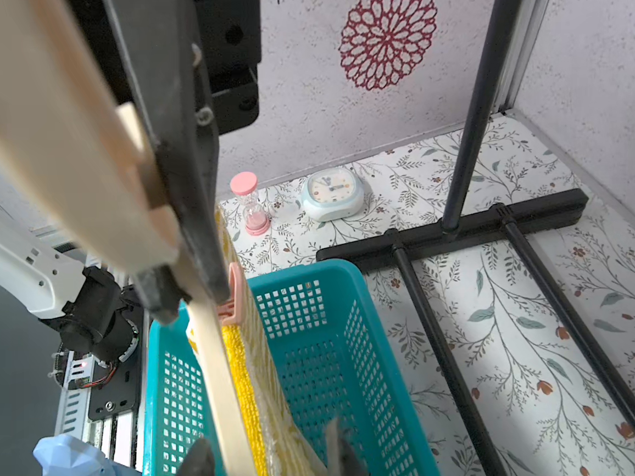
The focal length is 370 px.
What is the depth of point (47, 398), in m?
0.54
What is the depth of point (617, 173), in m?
0.56
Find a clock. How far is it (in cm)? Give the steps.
Position in the image: (332, 195)
Edges: (300, 200), (362, 187)
Span in pixels = √((362 − 300)² + (200 − 187)²) = 63 px
True span ≈ 10.8 cm
Depth = focal length × true span / span in pixels = 370 × 10.8 / 63 = 63.4 cm
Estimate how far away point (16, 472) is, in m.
0.49
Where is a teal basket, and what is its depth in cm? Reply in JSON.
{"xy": [339, 371], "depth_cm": 47.7}
